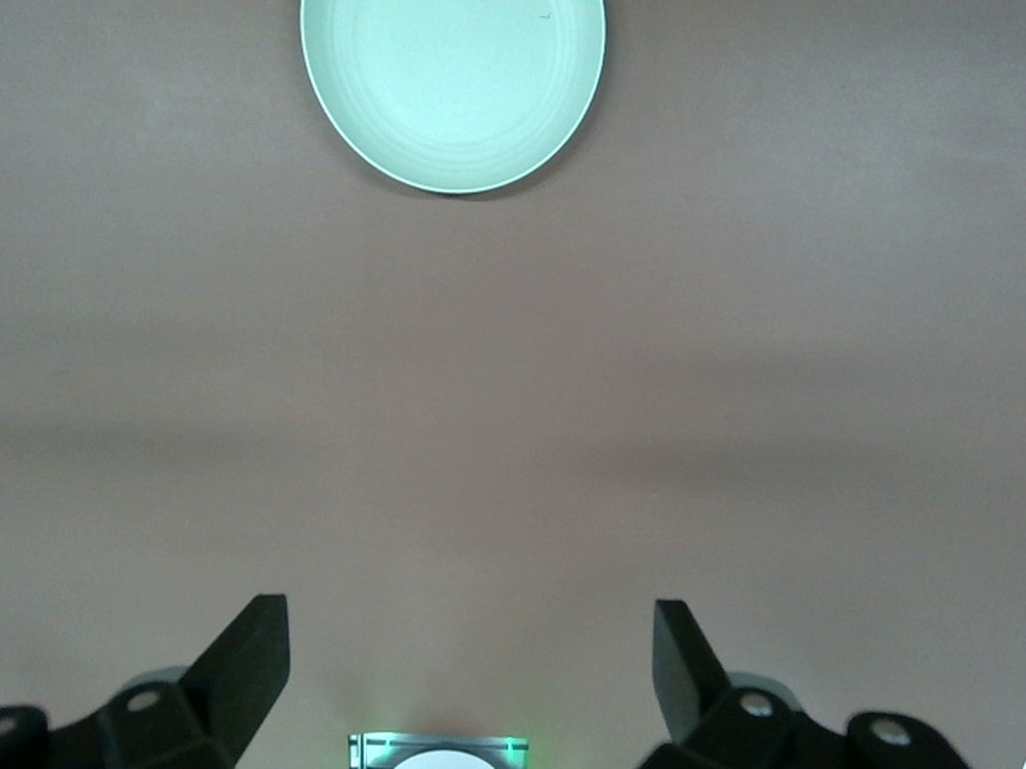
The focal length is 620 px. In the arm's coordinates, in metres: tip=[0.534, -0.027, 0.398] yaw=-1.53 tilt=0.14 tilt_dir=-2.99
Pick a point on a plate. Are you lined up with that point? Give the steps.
Plate: pixel (454, 95)
Going straight down, the gripper lands at: (492, 340)
Error right in the picture ~ -0.026 m
Error up in the picture ~ 0.199 m
Picture right, in the arm's axes = (cos(yaw), sin(yaw)) = (cos(-1.53), sin(-1.53)) = (0.041, -0.999)
Picture up, in the arm's axes = (-sin(yaw), cos(yaw)) = (0.999, 0.041)
Move = error right * picture right + error up * picture up = -0.026 * (0.041, -0.999) + 0.199 * (0.999, 0.041) = (0.198, 0.034) m
New position = tip + move = (0.534, -0.027) + (0.198, 0.034) = (0.732, 0.007) m
Length of the move = sqrt(0.198**2 + 0.034**2) = 0.201 m
Lined up (within 0.02 m)? 0.201 >= 0.02, so no
